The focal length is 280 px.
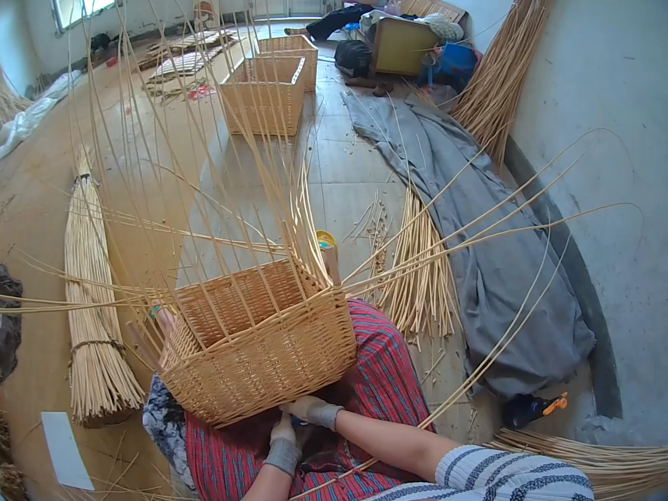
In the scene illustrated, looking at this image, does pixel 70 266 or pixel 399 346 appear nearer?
pixel 399 346

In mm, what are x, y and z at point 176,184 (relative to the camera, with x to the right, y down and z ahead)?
(-772, -322, 1194)

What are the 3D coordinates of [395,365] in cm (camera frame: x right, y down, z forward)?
(12.6, 23.2, 52.8)

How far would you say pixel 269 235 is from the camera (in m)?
1.055

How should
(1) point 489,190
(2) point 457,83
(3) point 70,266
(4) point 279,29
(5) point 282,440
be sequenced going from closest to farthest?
(5) point 282,440, (3) point 70,266, (1) point 489,190, (2) point 457,83, (4) point 279,29

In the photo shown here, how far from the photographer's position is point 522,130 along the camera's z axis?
3.983 ft

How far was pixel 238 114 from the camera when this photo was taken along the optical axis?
4.474 feet

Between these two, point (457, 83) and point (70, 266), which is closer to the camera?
point (70, 266)

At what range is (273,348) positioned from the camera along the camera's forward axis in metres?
0.526

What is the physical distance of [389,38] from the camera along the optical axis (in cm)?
155.1

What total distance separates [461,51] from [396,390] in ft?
6.219

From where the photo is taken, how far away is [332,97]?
163.6 cm

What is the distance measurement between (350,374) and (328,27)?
9.694 feet

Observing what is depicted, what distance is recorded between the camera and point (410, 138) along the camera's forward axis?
1.402m

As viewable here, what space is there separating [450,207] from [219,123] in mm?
1333

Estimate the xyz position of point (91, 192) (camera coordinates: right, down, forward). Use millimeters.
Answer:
(-1239, -288, 1019)

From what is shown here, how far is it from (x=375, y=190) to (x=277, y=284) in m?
0.645

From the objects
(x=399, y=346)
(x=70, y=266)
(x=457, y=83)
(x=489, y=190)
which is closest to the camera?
(x=399, y=346)

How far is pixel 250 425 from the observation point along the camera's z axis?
628mm

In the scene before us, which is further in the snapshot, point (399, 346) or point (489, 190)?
point (489, 190)

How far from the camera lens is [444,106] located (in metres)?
1.552

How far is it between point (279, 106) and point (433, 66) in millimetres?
1132

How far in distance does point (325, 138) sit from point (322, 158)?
164 mm
